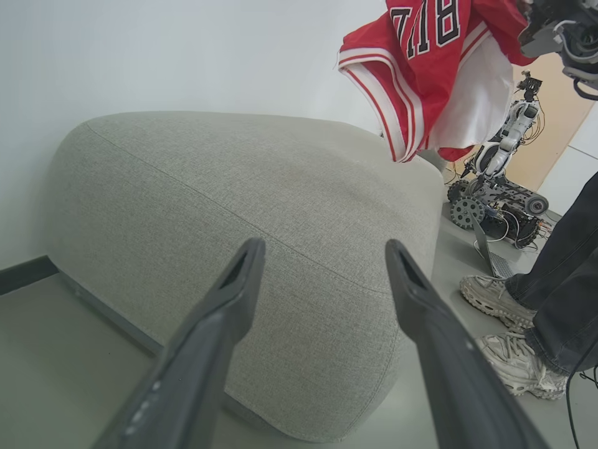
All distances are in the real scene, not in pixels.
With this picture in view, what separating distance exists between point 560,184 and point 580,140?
404 mm

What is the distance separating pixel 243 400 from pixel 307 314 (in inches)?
6.32

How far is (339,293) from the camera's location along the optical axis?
1.020 feet

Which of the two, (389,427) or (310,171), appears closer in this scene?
(310,171)

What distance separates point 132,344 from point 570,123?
333.1 centimetres

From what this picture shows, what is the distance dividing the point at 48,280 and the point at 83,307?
0.091 metres

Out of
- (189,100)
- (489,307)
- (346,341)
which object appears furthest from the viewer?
(489,307)

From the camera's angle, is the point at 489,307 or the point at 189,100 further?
the point at 489,307

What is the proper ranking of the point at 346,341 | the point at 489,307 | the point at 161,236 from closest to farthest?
the point at 346,341
the point at 161,236
the point at 489,307

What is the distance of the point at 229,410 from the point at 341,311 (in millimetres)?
281

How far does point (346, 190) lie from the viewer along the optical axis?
439 mm

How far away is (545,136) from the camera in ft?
7.867

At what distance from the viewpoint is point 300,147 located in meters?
0.543

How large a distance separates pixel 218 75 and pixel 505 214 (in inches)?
64.99

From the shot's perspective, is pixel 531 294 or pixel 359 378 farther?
pixel 531 294

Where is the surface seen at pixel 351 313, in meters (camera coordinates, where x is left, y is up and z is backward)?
(-0.056, -0.093, -0.307)

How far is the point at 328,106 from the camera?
46.33 inches

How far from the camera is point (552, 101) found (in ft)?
7.613

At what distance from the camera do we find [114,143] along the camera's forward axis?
40.1 centimetres

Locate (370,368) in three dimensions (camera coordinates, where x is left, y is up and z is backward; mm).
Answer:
(-78, -156, -314)

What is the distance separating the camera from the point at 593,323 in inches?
22.63

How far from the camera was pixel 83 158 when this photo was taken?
40.0 cm

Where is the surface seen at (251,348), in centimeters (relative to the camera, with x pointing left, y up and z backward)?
(5.3, -14.3, -34.4)
